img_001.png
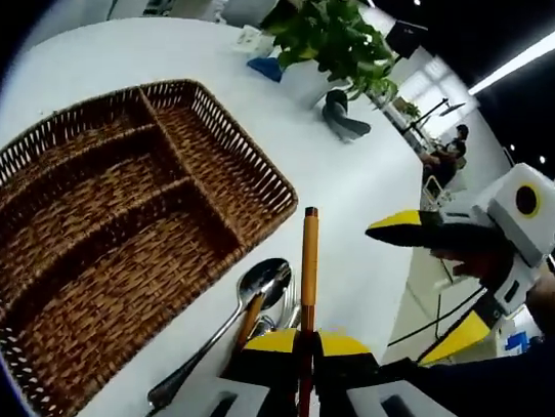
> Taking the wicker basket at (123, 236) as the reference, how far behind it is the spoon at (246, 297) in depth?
Roughly 4.4cm
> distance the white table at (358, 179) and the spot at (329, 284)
Roughly 30.3cm
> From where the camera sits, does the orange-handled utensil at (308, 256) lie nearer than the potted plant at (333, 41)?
Yes
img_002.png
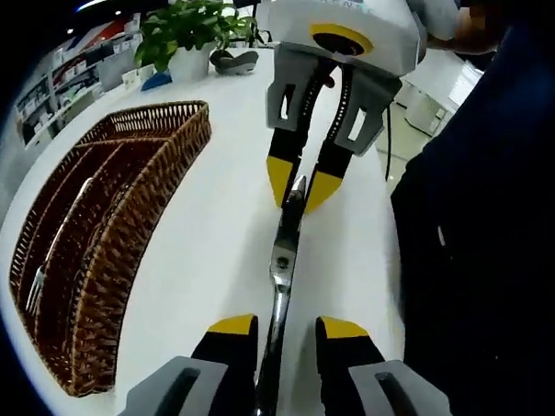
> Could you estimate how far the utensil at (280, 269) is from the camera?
Roughly 14.1cm
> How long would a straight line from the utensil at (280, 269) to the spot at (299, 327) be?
Roughly 4.7cm
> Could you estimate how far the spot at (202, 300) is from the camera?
Roughly 12.7cm
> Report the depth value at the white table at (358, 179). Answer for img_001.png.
Roughly 48.7cm
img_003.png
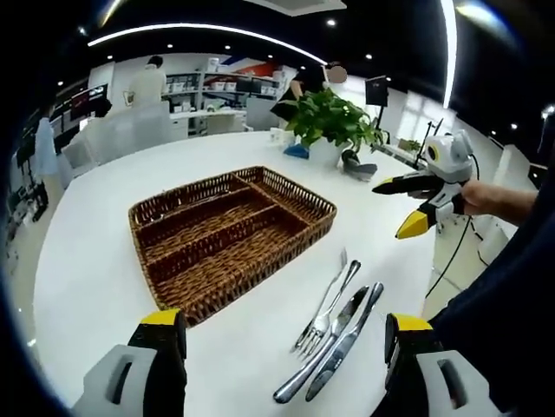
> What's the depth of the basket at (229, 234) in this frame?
Roughly 27.8cm
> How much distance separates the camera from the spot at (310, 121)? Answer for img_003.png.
Roughly 60.7cm
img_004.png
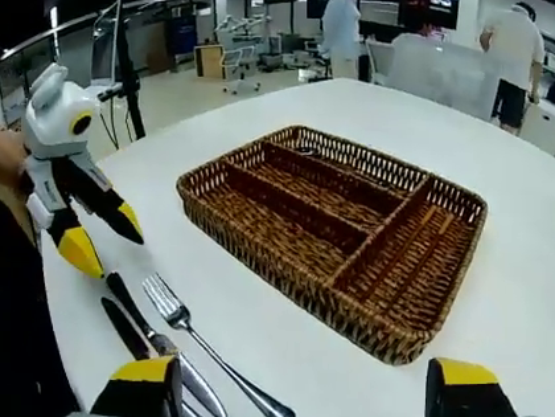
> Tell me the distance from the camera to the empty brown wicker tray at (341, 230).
Roughly 29.5cm
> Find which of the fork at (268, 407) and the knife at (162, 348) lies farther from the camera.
The knife
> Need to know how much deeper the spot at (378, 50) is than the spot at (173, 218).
Roughly 158.1cm
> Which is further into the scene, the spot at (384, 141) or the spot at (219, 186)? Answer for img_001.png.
The spot at (384, 141)
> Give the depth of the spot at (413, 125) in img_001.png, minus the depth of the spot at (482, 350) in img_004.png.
214.3cm
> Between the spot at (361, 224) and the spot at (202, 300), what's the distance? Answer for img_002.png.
Roughly 16.6cm
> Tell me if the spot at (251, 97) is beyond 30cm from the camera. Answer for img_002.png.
Yes
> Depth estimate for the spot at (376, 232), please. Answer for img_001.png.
Roughly 15.8cm
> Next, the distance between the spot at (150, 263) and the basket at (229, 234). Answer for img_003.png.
Roughly 13.2cm
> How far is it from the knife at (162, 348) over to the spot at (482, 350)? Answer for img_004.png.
Roughly 32.1cm
